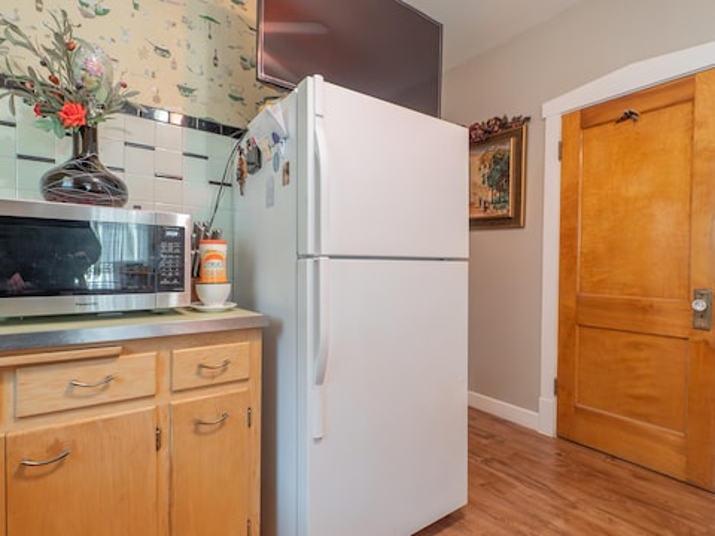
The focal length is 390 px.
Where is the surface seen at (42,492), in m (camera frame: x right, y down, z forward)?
(-0.77, 0.55, 0.95)

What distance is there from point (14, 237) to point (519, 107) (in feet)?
9.28

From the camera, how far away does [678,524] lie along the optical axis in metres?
1.65

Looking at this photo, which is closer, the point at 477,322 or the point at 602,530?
the point at 602,530

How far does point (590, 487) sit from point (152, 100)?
273 cm

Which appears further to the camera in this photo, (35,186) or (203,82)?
(203,82)

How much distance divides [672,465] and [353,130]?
2.31 meters

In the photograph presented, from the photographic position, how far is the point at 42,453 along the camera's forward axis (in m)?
0.95

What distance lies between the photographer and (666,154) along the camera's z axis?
80.1 inches

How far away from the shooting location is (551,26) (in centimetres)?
250

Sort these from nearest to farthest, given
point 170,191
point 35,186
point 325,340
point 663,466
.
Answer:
point 325,340
point 35,186
point 170,191
point 663,466

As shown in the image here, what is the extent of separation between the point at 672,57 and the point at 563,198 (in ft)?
2.78

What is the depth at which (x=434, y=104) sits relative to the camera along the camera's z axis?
2.23 meters

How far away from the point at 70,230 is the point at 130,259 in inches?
6.7

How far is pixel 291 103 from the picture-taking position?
50.9 inches

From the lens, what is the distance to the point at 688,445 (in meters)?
1.94

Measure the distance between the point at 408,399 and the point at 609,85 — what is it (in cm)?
211

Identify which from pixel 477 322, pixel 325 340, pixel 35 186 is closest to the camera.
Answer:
pixel 325 340

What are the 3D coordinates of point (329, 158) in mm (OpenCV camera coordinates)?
(-87, -345, 1227)

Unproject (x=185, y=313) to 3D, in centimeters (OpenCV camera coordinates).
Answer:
(-59, 16, 133)

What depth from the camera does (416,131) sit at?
1464 millimetres

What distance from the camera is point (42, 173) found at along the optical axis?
4.75ft

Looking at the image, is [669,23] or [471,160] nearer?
[669,23]
